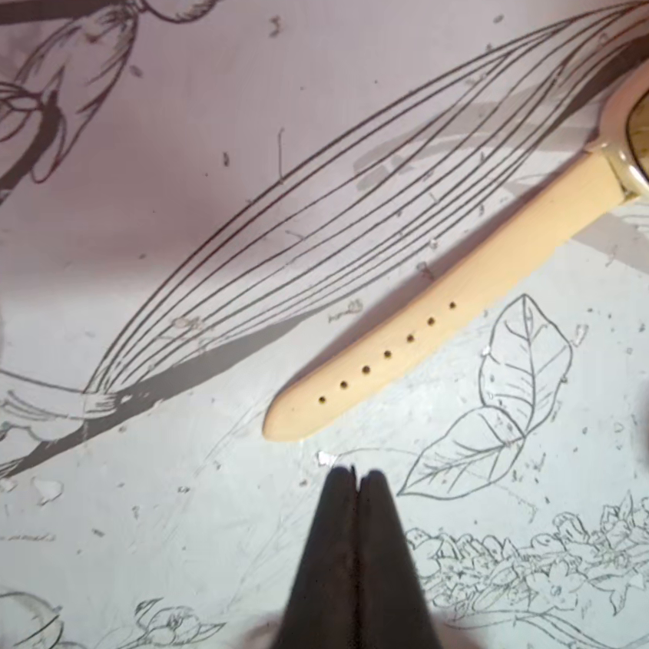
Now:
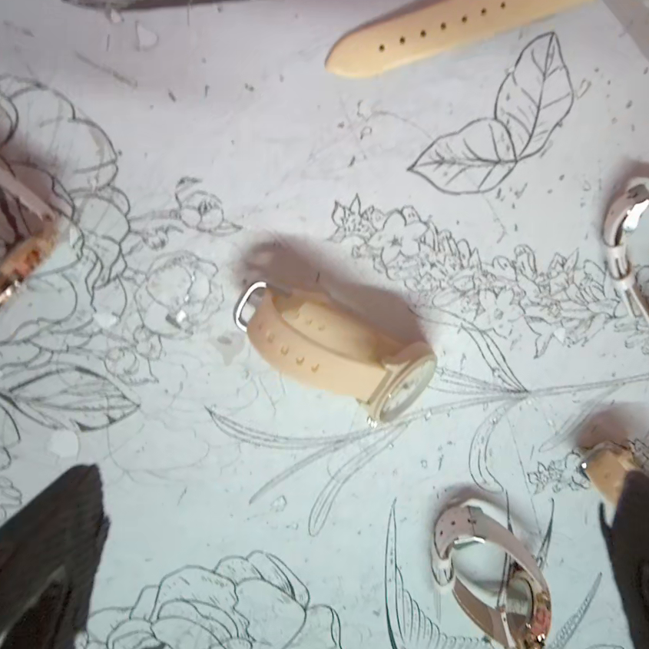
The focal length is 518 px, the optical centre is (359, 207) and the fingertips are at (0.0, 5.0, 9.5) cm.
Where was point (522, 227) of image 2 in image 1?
[555, 497]
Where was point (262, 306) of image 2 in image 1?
out of view
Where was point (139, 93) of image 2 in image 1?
[60, 544]
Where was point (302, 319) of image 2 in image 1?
out of view
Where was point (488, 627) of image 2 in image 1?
out of view
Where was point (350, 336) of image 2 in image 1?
out of view
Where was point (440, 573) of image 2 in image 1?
out of view
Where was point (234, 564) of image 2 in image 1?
out of view
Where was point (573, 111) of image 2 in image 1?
[576, 361]
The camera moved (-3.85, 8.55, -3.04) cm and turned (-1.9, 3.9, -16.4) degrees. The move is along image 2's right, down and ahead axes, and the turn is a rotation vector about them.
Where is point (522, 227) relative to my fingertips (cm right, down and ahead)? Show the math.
In image 1: (555, 497)
Lens distortion: small
With the camera's turn undone = (555, 497) rotated by (1.9, -3.9, 16.4) degrees = (430, 507)
Disparity in y = 507 − 227 = 280 px
Pixels from centre = 507 − 207 = 300 px
Depth = (focal length × move down − pixels from centre × move ahead) / disparity = (518 × 8.55 − 300 × (-3.04)) / 280 = (4428.9 − (-912)) / 280 = 5340.9 / 280 = 19.1 cm
Right of the camera = (x − centre x) × depth / focal length = (522 − 359) × 19.1 / 518 = 6.0 cm
Down from the camera = (y − centre y) × depth / focal length = (227 − 207) × 19.1 / 518 = 0.7 cm
Offset = (right, down, depth) − fingertips = (6.0, 0.7, 19.1) − (0.0, 5.0, 9.5) = (6.0, -4.3, 9.6) cm
Would the fingertips close on that exact spot? no
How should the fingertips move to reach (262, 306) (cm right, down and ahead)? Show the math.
In image 1: out of view, so can't triangulate
Depth by eye ≈ 17.0 cm
Right of the camera = (x − centre x) × depth / focal length = (262 − 359) × 17.0 / 518 = -3.2 cm
Down from the camera = (y − centre y) × depth / focal length = (306 − 207) × 17.0 / 518 = 3.2 cm
Offset = (right, down, depth) − fingertips = (-3.2, 3.2, 17.0) − (0.0, 5.0, 9.5) = (-3.2, -1.8, 7.5) cm
Would the fingertips close on that exact spot? no
